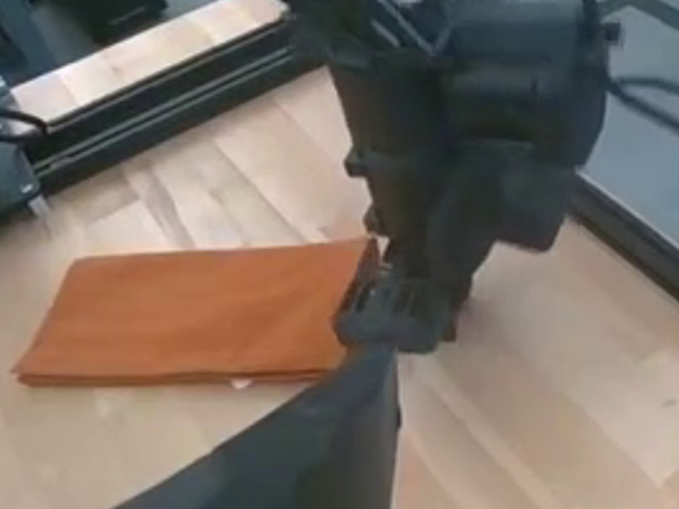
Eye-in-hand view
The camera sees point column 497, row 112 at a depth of 38.1 centimetres.
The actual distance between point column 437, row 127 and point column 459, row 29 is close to 5.6 centimetres.
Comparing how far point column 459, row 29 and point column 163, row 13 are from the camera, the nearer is point column 459, row 29.
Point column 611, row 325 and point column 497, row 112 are 18.7 centimetres apart.
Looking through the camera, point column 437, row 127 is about 40.8 centimetres away.
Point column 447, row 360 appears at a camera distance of 51.1 centimetres.
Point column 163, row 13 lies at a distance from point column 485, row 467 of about 261.1 centimetres.
